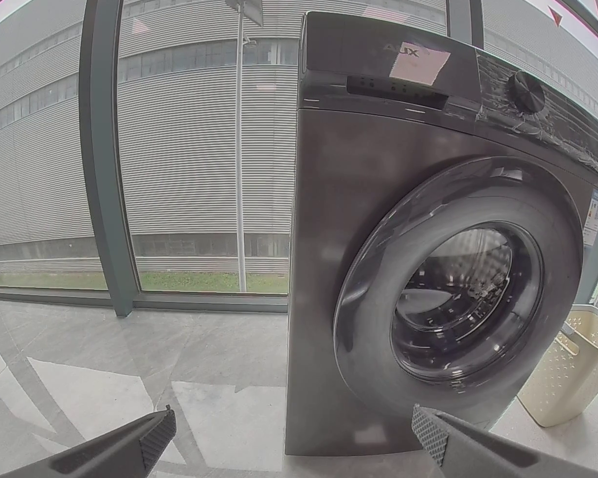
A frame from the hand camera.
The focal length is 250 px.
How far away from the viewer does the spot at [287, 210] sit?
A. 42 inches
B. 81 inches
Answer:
A.
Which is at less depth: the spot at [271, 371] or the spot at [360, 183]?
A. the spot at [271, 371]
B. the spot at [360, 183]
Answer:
B.
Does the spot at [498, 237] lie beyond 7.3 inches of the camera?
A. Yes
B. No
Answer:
A.
